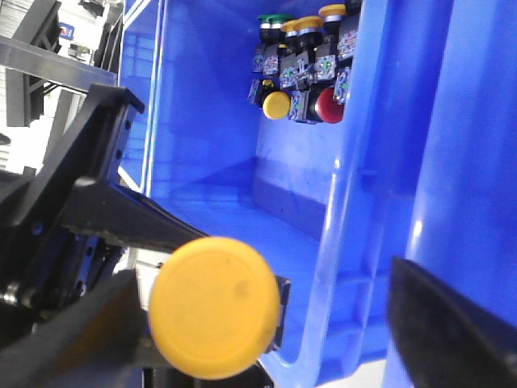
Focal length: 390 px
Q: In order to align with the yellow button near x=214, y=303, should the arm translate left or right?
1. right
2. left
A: 2.
